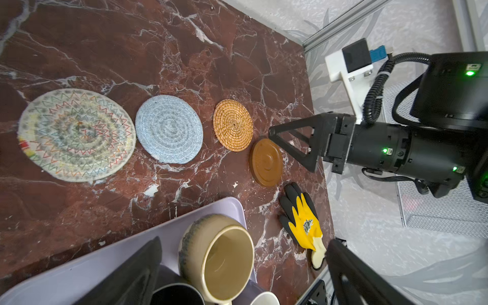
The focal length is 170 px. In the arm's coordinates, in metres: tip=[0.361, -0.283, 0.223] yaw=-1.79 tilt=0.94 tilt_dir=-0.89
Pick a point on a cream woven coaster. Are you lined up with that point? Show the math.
Cream woven coaster: pixel (76, 135)
Going straight down, the gripper lands at: (146, 215)
Gap right in the picture ≈ -0.087 m
Gap up in the picture ≈ 0.093 m
Picture right, in the arm's axes = (cos(yaw), sin(yaw)) = (cos(-1.79), sin(-1.79)) = (-0.217, -0.976)
Picture up, in the arm's axes = (-sin(yaw), cos(yaw)) = (0.976, -0.217)
Move = gap right × picture right + gap up × picture up = -0.087 × (-0.217, -0.976) + 0.093 × (0.976, -0.217) = (0.110, 0.065) m
Target = tip + move = (0.361, -0.283) + (0.110, 0.065) = (0.471, -0.218) m
Length of the move = √(0.110² + 0.065²) = 0.128 m
Lined up (within 0.02 m)? 0.128 ≥ 0.02, so no
